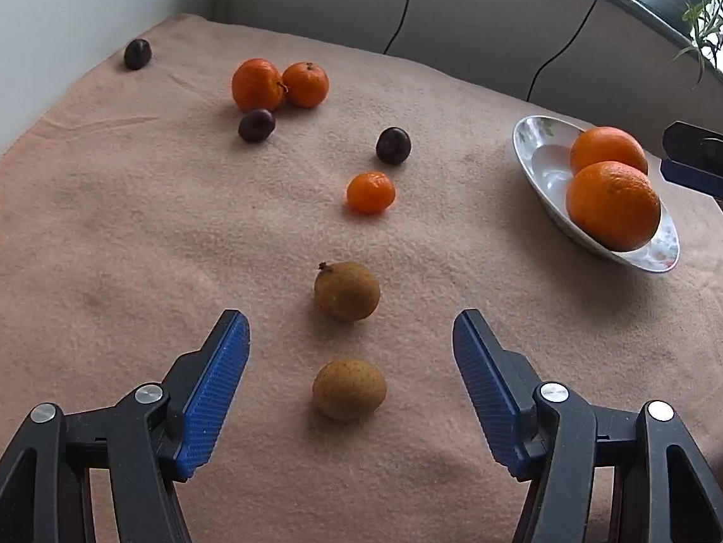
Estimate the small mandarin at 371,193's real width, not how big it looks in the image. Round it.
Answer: 3 centimeters.
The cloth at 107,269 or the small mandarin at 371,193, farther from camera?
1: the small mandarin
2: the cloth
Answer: 1
